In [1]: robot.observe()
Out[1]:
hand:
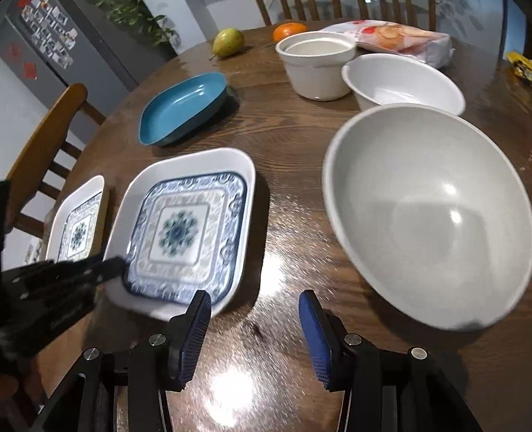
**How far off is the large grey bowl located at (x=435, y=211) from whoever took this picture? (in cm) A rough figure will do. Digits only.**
14

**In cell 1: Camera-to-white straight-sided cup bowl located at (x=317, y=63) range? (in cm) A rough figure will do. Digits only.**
18

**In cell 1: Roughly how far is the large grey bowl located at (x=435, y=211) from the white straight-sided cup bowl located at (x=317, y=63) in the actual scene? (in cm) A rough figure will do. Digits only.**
16

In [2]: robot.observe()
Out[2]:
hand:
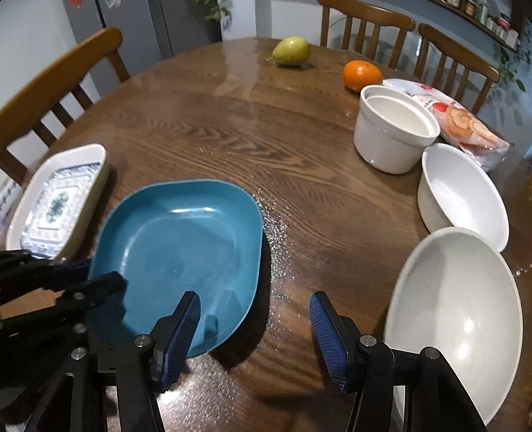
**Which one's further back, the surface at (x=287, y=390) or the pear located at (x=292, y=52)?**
pear located at (x=292, y=52)

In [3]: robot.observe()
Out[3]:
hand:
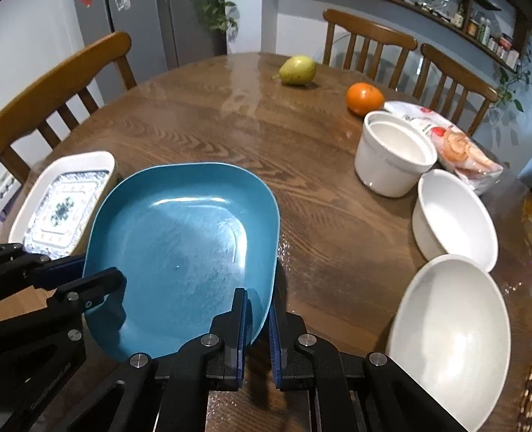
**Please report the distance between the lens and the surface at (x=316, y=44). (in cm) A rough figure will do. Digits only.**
104

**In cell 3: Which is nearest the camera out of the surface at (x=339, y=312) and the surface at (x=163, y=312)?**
surface at (x=163, y=312)

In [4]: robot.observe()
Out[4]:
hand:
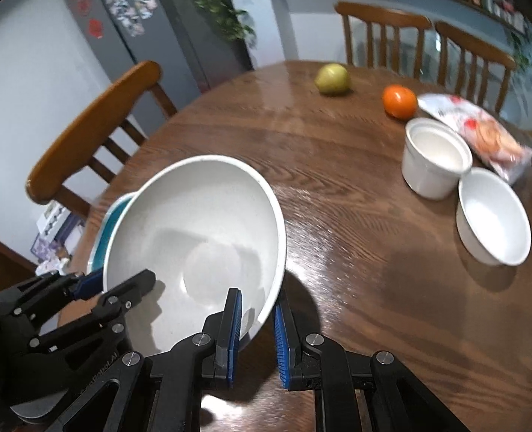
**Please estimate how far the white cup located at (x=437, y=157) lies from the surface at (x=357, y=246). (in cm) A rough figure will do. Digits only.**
16

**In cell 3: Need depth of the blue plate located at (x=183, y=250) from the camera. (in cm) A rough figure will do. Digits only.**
15

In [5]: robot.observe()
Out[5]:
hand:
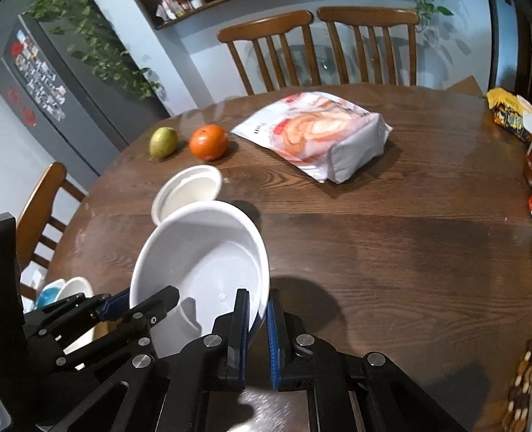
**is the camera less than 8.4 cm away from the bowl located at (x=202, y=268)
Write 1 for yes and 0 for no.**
0

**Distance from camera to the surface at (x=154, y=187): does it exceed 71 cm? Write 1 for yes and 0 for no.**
0

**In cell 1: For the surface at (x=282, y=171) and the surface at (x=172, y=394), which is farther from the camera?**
surface at (x=282, y=171)

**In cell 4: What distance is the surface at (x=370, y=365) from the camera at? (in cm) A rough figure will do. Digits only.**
7

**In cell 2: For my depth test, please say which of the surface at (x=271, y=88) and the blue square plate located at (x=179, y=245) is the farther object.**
surface at (x=271, y=88)

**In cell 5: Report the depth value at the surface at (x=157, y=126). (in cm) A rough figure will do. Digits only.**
57

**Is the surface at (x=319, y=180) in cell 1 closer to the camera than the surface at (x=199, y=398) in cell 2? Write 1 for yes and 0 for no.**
0

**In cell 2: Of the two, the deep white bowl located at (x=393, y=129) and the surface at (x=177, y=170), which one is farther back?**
surface at (x=177, y=170)

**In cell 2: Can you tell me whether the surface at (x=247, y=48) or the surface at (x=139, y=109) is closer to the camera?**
surface at (x=139, y=109)

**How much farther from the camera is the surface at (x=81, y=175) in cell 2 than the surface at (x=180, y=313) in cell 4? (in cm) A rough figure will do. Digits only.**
4

